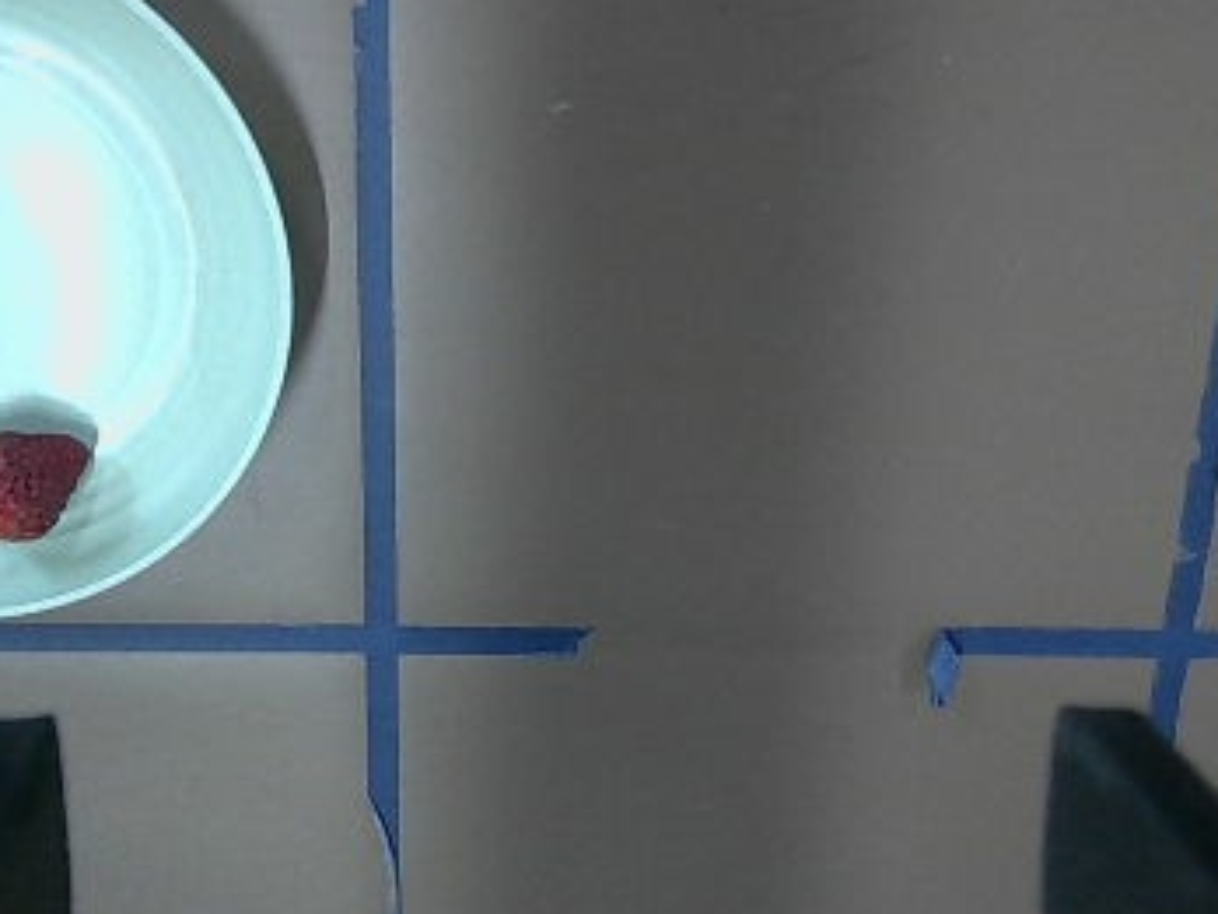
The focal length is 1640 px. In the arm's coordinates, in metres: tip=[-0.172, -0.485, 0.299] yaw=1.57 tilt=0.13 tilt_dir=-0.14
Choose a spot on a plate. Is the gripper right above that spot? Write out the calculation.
Plate: pixel (29, 239)
Where the gripper would land: (517, 140)
Gap right in the picture ≈ -0.133 m
Gap up in the picture ≈ -0.025 m
Picture right, in the arm's axes = (cos(yaw), sin(yaw)) = (cos(1.57), sin(1.57)) = (0.001, 1.000)
Picture up, in the arm's axes = (-sin(yaw), cos(yaw)) = (-1.000, 0.001)
Move = gap right · picture right + gap up · picture up = -0.133 · (0.001, 1.000) + (-0.025) · (-1.000, 0.001) = (0.025, -0.133) m
New position = tip + move = (-0.172, -0.485) + (0.025, -0.133) = (-0.147, -0.618) m
Distance to move = √(0.025² + (-0.133)²) = 0.135 m
Lined up (within 0.02 m)? 0.135 ≥ 0.02, so no
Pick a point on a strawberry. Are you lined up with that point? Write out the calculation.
Strawberry: pixel (12, 481)
Where the gripper would land: (517, 140)
Gap right in the picture ≈ -0.138 m
Gap up in the picture ≈ -0.087 m
Picture right, in the arm's axes = (cos(yaw), sin(yaw)) = (cos(1.57), sin(1.57)) = (0.001, 1.000)
Picture up, in the arm's axes = (-sin(yaw), cos(yaw)) = (-1.000, 0.001)
Move = gap right · picture right + gap up · picture up = -0.138 · (0.001, 1.000) + (-0.087) · (-1.000, 0.001) = (0.087, -0.138) m
New position = tip + move = (-0.172, -0.485) + (0.087, -0.138) = (-0.085, -0.623) m
Distance to move = √(0.087² + (-0.138)²) = 0.163 m
Lined up (within 0.02 m)? 0.163 ≥ 0.02, so no
